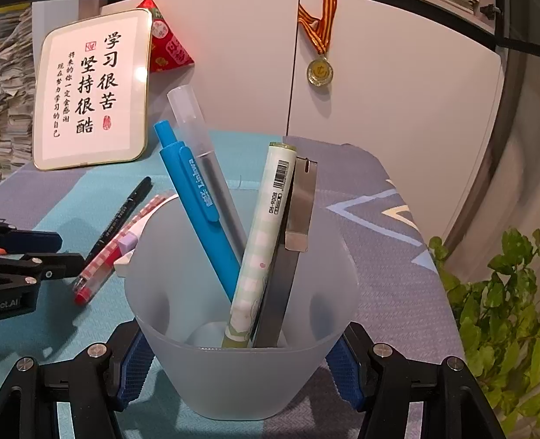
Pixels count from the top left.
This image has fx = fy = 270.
Q: distance between the frosted cup @ <243, 365> and the spot at <435, 247>? Tell me briefly.
Answer:
Around 558 mm.
Q: distance between the spot at <49, 104> and the spot at <65, 90>? Tell me briefly.
Answer:
Around 35 mm.
Q: distance between the spot at <114, 202> and the spot at <445, 152>? Tell me briefly.
Answer:
Around 710 mm.
